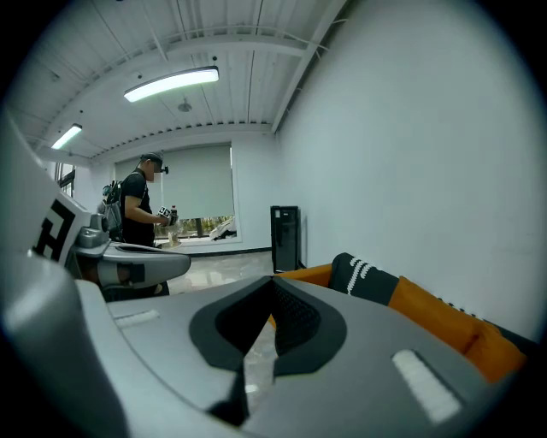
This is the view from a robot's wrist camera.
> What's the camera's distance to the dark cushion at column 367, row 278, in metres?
0.685 metres
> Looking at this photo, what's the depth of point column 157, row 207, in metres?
2.473 metres
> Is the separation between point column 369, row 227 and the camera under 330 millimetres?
Nope
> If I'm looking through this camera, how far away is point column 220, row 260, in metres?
2.472 metres
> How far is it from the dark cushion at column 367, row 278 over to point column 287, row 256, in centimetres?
122.8 centimetres
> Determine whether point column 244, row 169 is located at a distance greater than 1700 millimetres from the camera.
Yep
